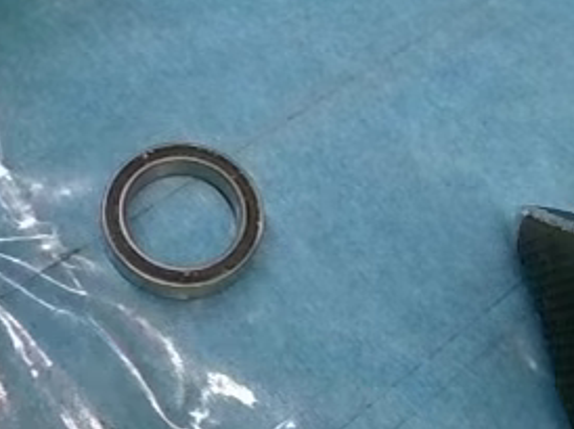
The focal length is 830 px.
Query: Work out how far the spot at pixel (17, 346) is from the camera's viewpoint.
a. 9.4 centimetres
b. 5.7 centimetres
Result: a
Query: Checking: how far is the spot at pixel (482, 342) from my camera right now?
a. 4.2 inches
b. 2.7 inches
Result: a
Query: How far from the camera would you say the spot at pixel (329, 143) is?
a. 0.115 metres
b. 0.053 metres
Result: a
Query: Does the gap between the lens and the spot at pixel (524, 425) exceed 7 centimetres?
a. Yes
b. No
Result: a
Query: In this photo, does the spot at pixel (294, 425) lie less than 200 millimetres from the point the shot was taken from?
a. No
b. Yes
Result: b
